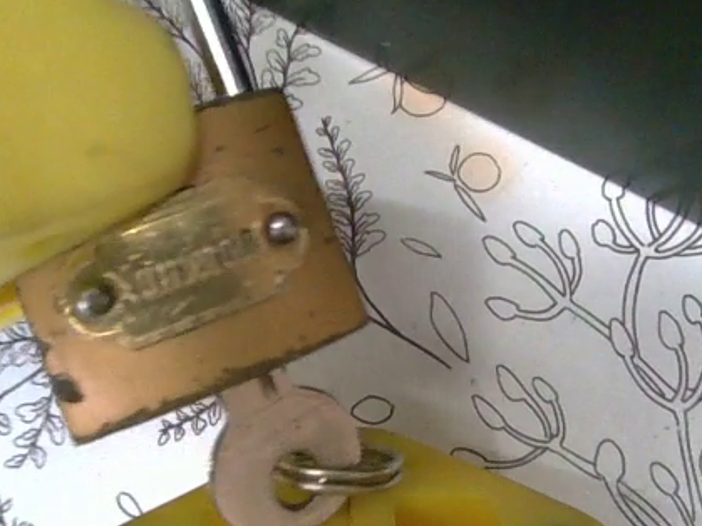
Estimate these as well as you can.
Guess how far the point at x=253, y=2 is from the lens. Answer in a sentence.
Seen from the camera, the point at x=253, y=2 lies at a depth of 117mm.

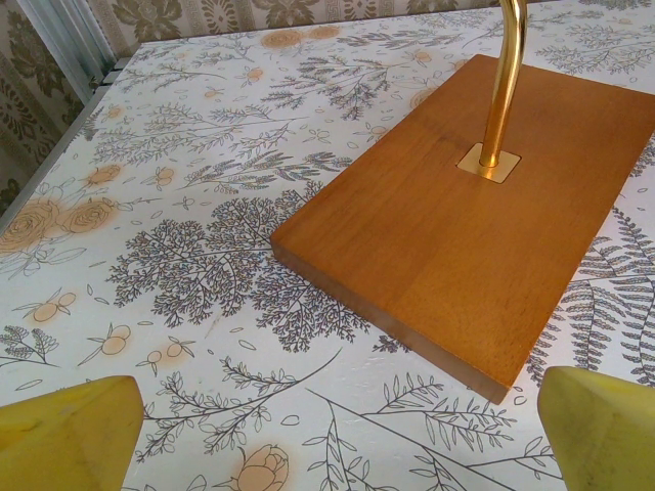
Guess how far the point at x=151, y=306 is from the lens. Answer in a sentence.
Seen from the camera, the point at x=151, y=306 lies at a depth of 196mm.

